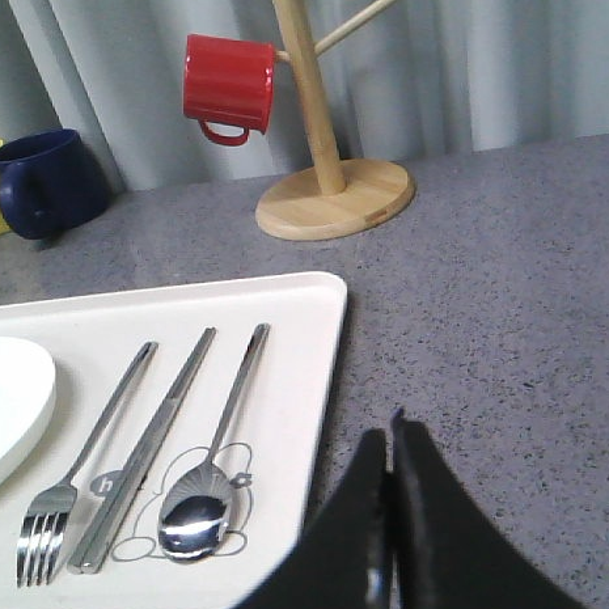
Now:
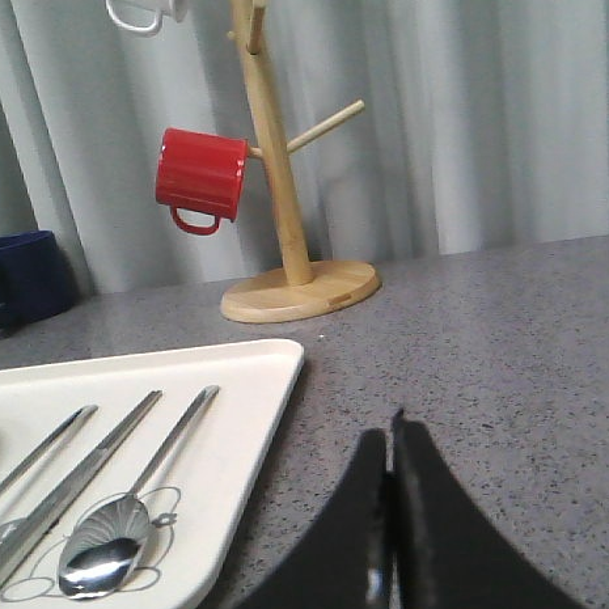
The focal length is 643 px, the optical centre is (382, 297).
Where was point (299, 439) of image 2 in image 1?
[351, 392]
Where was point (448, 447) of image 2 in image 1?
[491, 408]
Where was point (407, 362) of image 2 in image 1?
[448, 299]
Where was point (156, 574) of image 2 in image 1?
[243, 539]
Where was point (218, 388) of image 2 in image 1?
[269, 327]
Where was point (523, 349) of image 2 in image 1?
[561, 288]
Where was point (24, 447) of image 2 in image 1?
[99, 389]
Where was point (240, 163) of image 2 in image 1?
[268, 71]
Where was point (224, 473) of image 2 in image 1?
[288, 429]
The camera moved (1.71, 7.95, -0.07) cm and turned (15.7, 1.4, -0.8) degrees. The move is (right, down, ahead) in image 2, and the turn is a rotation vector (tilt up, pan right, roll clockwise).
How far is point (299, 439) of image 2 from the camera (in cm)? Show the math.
Match in image 1: (351, 392)
Lens distortion: small
Without the rotation = (351, 392) rotated by (-15.7, -1.4, 0.8) degrees = (329, 584)
Parallax in y = 584 - 439 = 145 px
Pixels from centre = 584 - 297 = 287 px
Depth = (focal length * move down - pixels from centre * move ahead) / parallax = (643 * 7.95 - 287 * (-0.07)) / 145 = (5111.85 - (-20.09)) / 145 = 5131.94 / 145 = 35.4 cm
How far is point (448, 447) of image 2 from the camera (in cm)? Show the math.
Match in image 1: (491, 408)
Lens distortion: small
Without the rotation = (491, 408) rotated by (-15.7, -1.4, 0.8) degrees = (481, 604)
Parallax in y = 604 - 447 = 157 px
Pixels from centre = 604 - 297 = 307 px
Depth = (focal length * move down - pixels from centre * move ahead) / parallax = (643 * 7.95 - 307 * (-0.07)) / 157 = (5111.85 - (-21.49)) / 157 = 5133.34 / 157 = 32.7 cm
